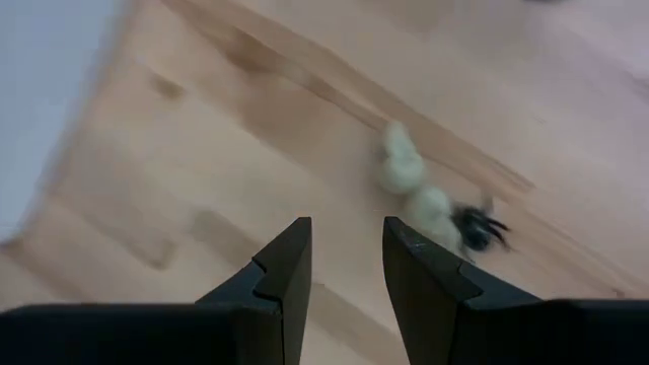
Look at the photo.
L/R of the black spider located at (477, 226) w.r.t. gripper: Right
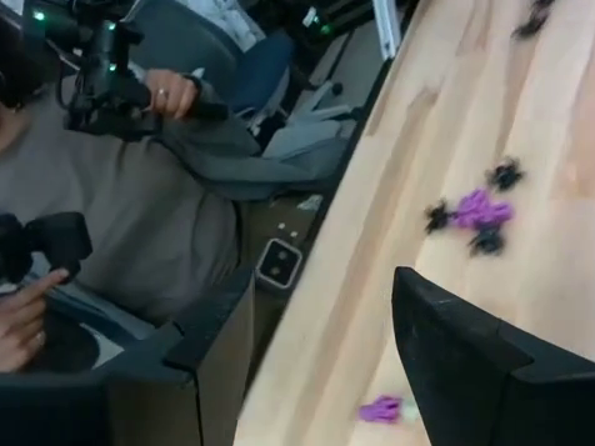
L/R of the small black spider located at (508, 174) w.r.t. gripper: Right
